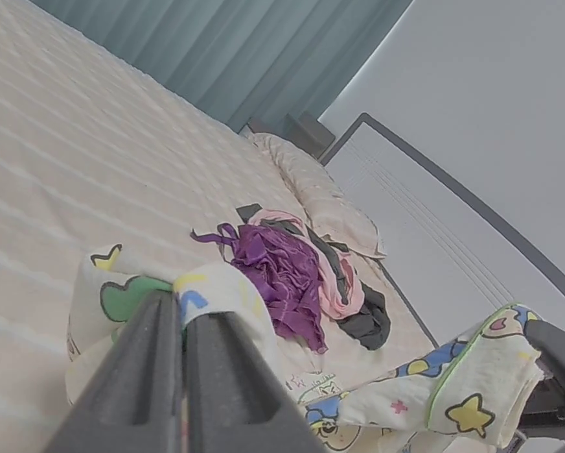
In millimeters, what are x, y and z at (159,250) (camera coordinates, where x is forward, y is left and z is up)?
(520, 190, -44)

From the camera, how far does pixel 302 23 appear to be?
5.125ft

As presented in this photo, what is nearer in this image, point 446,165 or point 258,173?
point 258,173

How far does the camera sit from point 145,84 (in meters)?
1.066

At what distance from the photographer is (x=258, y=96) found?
1.787m

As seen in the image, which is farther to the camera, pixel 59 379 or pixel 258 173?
pixel 258 173

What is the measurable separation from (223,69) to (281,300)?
52.70 inches

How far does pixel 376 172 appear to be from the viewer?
5.182 feet

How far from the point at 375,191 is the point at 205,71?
0.995 metres

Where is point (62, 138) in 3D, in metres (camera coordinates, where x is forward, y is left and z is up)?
(0.504, 0.391, 0.142)

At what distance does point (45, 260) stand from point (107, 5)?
1.376 meters

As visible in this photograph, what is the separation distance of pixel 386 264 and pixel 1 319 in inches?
52.17

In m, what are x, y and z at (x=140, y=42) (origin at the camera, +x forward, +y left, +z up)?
(1.302, 0.636, 0.840)

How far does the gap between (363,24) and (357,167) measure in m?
0.821

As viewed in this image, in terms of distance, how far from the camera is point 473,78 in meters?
1.363

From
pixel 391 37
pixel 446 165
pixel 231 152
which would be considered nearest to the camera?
pixel 231 152

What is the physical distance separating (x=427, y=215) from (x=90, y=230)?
123.8 centimetres

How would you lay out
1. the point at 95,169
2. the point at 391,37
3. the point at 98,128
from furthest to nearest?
the point at 391,37 → the point at 98,128 → the point at 95,169

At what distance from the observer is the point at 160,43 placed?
52.72 inches

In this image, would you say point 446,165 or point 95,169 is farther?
point 446,165

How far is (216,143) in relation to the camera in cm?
115.6

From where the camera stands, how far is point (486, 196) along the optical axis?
3.985 feet

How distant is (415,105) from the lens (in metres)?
1.560
